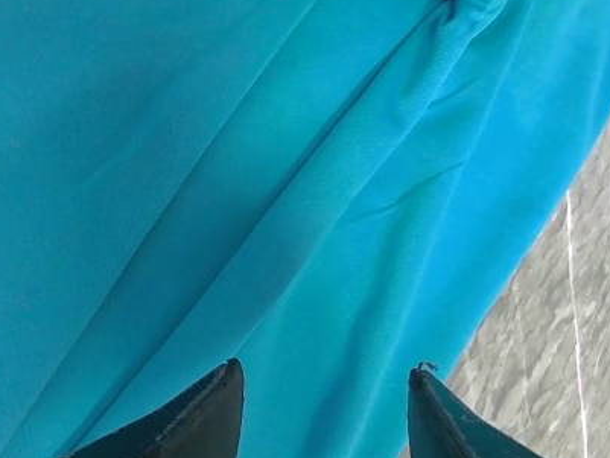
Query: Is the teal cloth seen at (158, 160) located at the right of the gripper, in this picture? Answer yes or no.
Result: no
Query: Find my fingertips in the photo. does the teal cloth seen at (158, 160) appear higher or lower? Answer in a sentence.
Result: In the photo, the teal cloth seen at (158, 160) appears higher than the fingertips.
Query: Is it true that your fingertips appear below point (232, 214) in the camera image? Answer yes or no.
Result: Yes.
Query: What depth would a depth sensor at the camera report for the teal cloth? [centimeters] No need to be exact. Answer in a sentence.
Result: The camera's distance to the teal cloth comes out to 17 centimetres.
